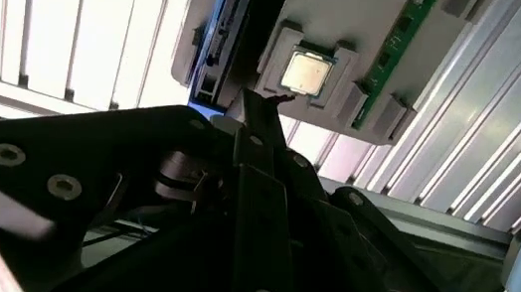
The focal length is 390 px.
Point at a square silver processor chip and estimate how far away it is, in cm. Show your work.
Location: (304, 77)
Edges: (298, 92), (314, 54)
Span in the image = √((314 − 298)² + (92 − 54)²) = 41 px
True span ≈ 3.3 cm
Distance = focal length × true span / span in the image = 390 × 3.3 / 41 = 31.4 cm
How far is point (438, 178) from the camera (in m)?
0.39
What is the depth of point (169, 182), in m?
0.11
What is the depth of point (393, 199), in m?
0.40
